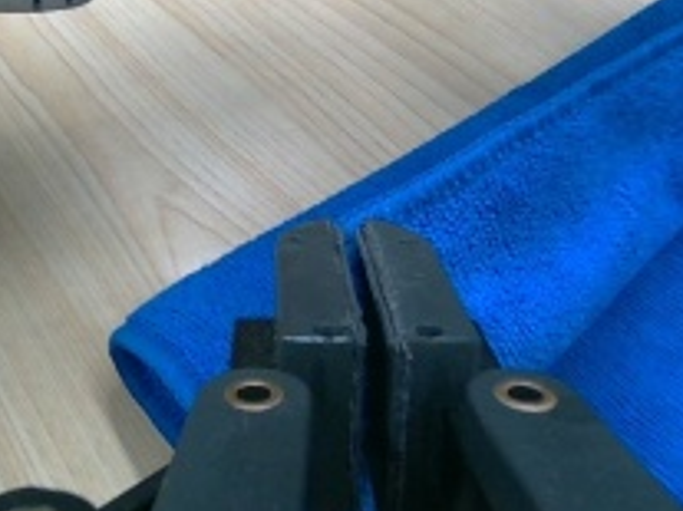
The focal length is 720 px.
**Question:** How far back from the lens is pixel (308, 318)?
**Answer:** The depth is 8.1 cm.

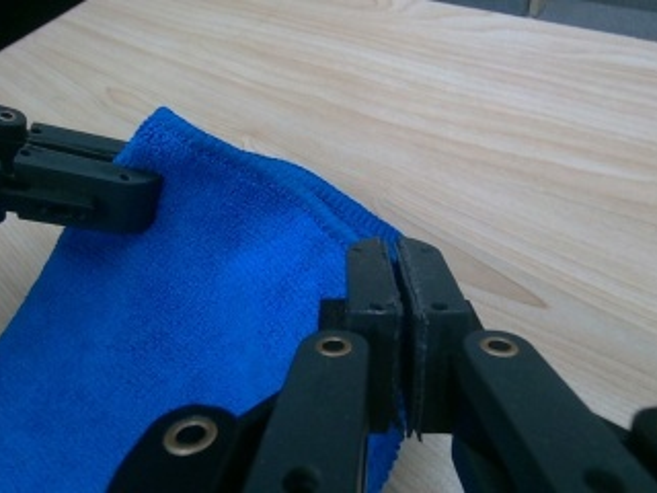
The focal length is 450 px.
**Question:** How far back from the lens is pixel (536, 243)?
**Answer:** The depth is 18.5 cm.

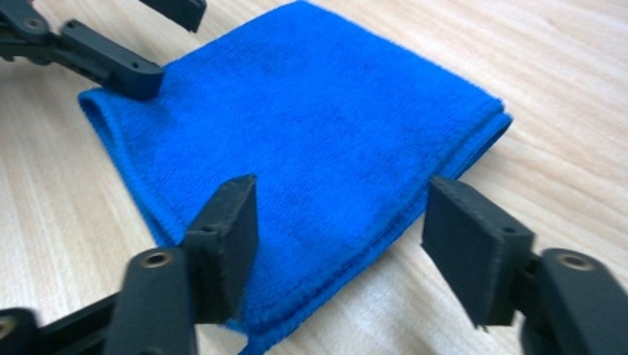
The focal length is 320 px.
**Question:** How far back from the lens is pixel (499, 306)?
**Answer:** The depth is 6.9 cm.

